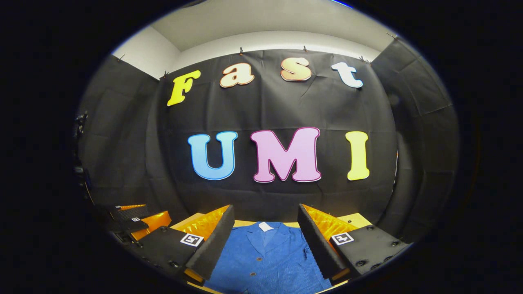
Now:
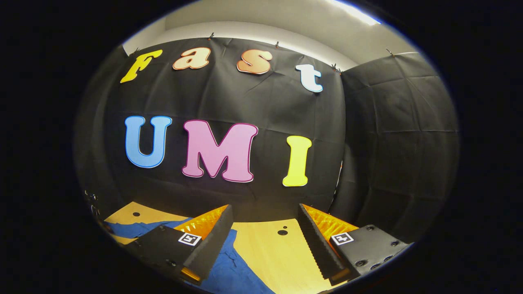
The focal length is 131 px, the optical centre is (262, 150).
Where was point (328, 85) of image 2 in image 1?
[365, 79]
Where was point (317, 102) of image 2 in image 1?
[362, 97]
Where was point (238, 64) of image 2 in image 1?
[282, 74]
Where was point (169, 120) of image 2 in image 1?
[235, 134]
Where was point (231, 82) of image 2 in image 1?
[283, 91]
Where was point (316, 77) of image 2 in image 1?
[353, 73]
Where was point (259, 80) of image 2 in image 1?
[306, 85]
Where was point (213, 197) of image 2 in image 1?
[284, 198]
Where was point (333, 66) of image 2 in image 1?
[361, 58]
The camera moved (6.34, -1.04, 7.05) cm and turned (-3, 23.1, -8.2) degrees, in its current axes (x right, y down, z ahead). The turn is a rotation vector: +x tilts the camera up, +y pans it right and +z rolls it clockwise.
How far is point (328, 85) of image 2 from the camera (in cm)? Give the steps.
Same point in image 1: (365, 79)
Lens distortion: too large to triangulate
Depth by eye ≈ 73.4 cm
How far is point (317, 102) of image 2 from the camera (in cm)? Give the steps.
Same point in image 1: (362, 97)
Lens distortion: too large to triangulate
Depth by eye ≈ 70.4 cm
